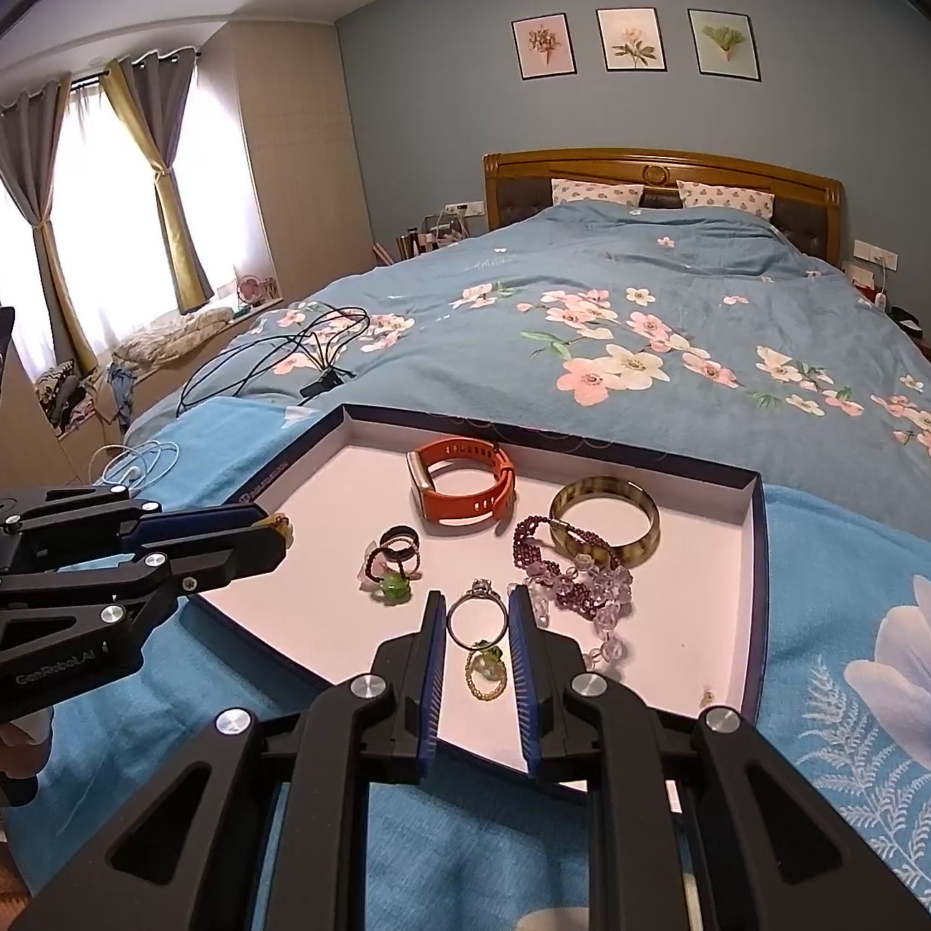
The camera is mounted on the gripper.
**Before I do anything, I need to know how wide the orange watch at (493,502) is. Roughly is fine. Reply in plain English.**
Just about 6 cm.

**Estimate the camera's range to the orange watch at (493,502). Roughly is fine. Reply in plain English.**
I'd estimate 24 cm.

